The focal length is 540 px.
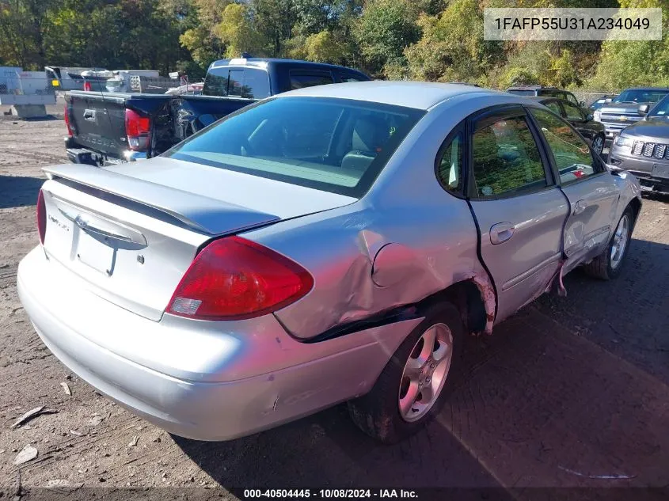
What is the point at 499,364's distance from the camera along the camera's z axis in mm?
3502

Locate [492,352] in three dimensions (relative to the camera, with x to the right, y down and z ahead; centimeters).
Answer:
(107, 69, 365)

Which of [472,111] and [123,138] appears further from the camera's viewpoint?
[123,138]

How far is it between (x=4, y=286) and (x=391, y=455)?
11.3 ft

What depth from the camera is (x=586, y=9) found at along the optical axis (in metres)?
28.3

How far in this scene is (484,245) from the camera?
2.82 m

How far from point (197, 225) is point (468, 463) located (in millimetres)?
1730

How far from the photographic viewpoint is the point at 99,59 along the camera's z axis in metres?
49.8

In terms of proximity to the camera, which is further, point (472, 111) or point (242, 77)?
point (242, 77)

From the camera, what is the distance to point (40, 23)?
47.2m

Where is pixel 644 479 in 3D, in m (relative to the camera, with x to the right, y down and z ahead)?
(1.48, 1.09, 2.56)

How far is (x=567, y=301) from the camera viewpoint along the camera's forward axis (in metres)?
4.51

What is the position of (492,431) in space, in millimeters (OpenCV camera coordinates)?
(831, 956, 2834)

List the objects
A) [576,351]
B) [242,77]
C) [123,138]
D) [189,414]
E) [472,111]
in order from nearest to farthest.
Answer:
1. [189,414]
2. [472,111]
3. [576,351]
4. [123,138]
5. [242,77]

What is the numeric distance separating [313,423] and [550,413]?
133 centimetres

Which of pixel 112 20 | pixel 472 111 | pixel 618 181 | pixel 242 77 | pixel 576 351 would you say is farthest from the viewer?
pixel 112 20

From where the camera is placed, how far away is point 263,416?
200cm

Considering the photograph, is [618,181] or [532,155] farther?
[618,181]

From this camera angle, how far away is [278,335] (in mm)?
1963

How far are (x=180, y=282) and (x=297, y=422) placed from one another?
1215 millimetres

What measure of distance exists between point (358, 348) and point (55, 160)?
33.0 ft

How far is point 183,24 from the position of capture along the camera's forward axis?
5222cm

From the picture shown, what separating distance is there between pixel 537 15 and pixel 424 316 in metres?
30.7
